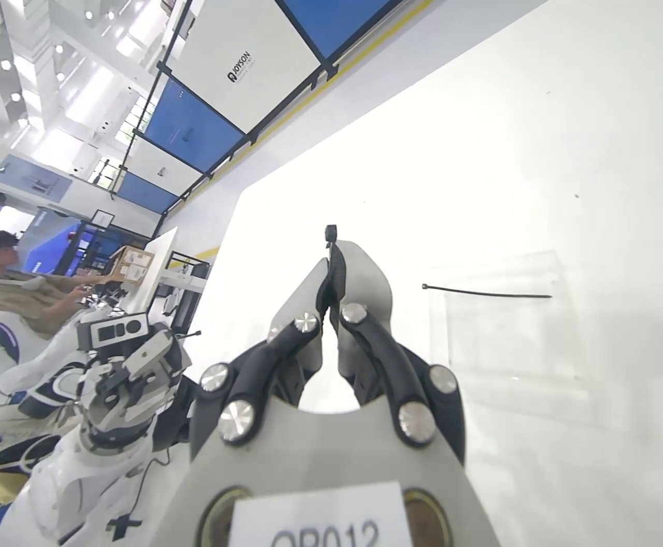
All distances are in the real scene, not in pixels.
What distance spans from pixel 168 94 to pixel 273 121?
1.094 m

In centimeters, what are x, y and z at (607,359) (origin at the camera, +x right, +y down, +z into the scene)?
(18.1, 7.1, 15.9)

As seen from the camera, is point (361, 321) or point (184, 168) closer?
point (361, 321)

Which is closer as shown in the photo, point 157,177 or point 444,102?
point 444,102

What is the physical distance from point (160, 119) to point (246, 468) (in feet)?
12.841

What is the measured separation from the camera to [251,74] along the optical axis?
2.290 m

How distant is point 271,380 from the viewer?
6.9cm

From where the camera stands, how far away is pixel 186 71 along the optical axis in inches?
89.10

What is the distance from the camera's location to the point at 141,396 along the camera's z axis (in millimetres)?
250

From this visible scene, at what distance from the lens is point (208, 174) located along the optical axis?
141.62 inches

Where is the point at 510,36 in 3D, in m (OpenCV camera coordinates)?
(0.234, -0.313, 0.326)

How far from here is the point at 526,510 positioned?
0.155m

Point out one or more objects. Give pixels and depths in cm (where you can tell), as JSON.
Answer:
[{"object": "zip tie", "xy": [330, 231]}, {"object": "spare tie", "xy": [487, 294]}, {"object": "worktop", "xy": [466, 129], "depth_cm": 31.4}]

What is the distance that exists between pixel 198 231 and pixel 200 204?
63.8 cm

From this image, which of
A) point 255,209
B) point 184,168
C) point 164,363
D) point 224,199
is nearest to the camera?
point 164,363

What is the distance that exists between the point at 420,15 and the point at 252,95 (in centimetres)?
172.2

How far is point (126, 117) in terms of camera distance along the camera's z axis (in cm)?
378.8

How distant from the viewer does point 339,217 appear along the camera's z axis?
42.4cm
